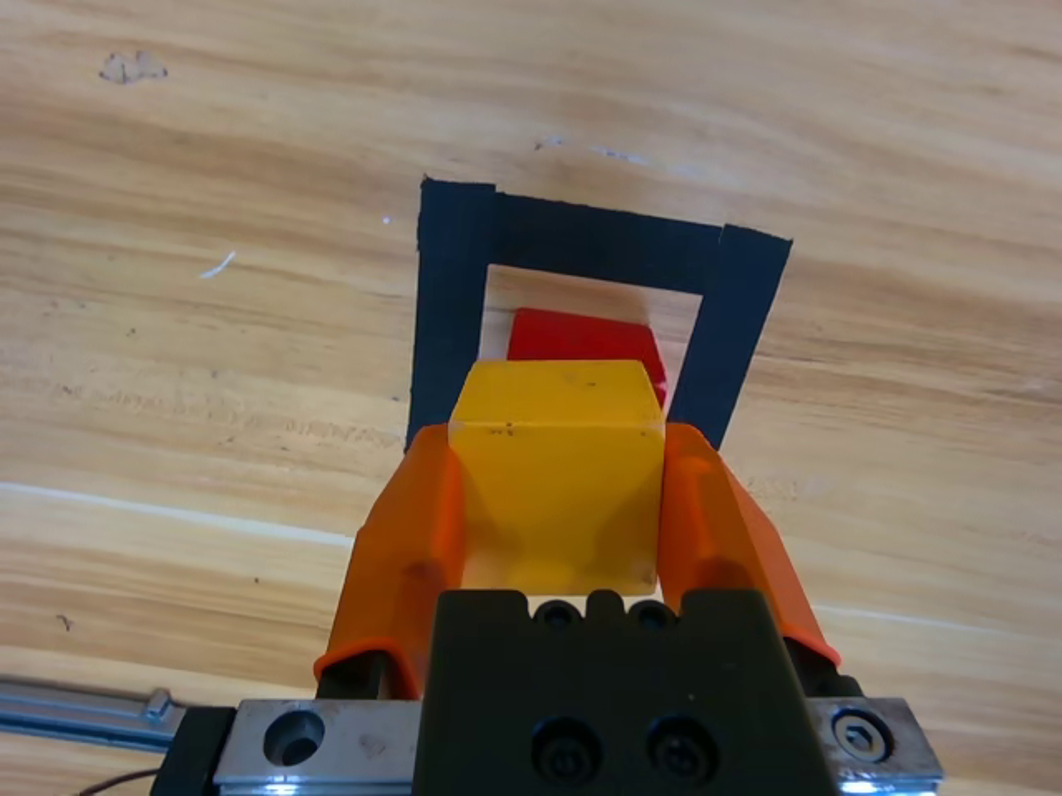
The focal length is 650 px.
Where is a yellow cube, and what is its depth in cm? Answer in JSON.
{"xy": [555, 440], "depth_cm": 12.4}
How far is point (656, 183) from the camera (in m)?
0.172
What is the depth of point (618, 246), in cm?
18.1
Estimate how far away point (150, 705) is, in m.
0.285
